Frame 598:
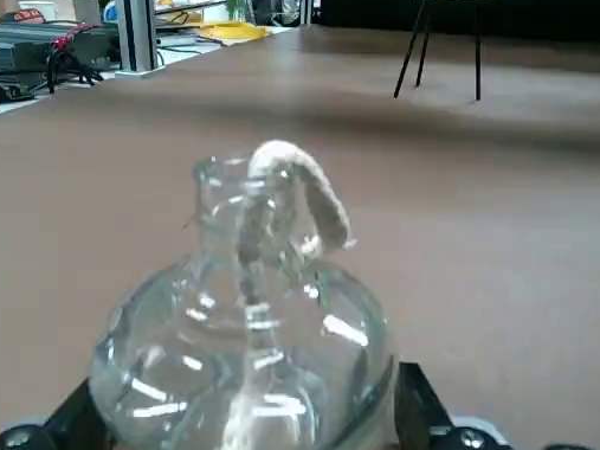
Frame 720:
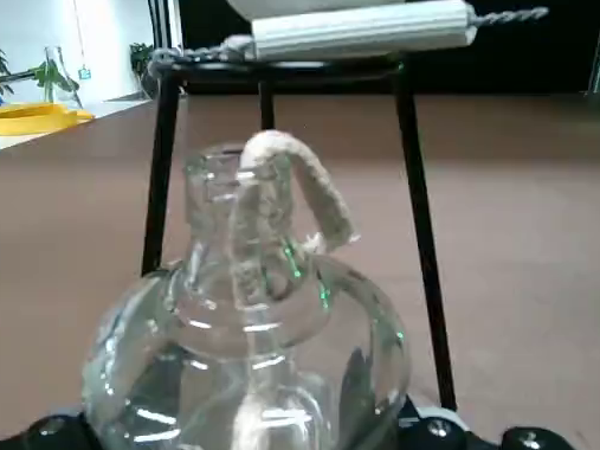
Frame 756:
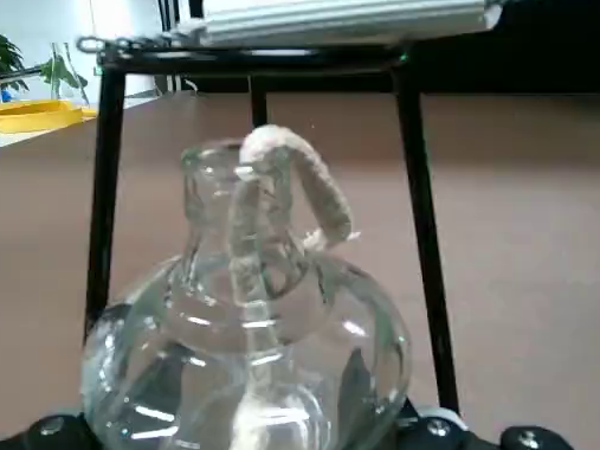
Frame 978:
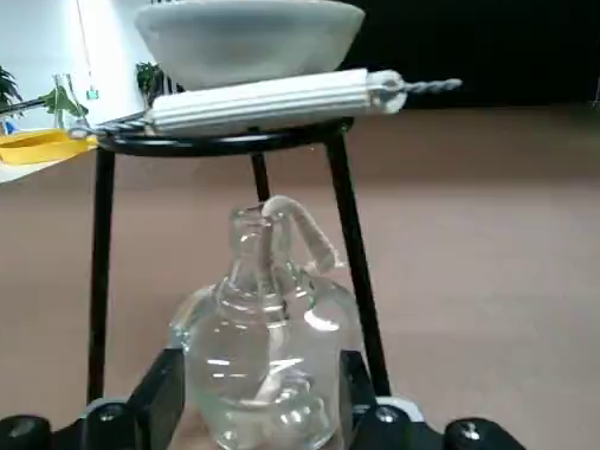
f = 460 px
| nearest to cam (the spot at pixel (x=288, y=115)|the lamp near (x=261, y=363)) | The spot at pixel (x=288, y=115). |
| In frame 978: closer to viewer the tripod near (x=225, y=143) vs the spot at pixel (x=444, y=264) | The tripod near (x=225, y=143). |
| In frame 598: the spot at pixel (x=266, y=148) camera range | 10.7 cm. |
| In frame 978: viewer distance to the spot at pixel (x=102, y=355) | 16.0 cm. |
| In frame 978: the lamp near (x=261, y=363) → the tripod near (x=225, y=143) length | 9.1 cm. |
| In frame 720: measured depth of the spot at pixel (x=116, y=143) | 66.5 cm. |
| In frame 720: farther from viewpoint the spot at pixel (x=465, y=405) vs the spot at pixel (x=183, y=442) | The spot at pixel (x=465, y=405). |
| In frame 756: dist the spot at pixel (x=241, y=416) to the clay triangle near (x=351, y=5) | 8.8 cm. |
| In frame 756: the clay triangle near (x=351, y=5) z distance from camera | 8.7 cm. |
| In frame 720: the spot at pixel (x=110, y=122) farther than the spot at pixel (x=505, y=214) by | 48.6 cm. |
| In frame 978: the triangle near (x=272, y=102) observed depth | 11.4 cm. |
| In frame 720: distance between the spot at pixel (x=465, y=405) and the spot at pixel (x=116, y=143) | 62.0 cm. |
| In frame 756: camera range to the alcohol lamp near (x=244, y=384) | 10.4 cm. |
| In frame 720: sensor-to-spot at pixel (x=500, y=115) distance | 86.8 cm. |
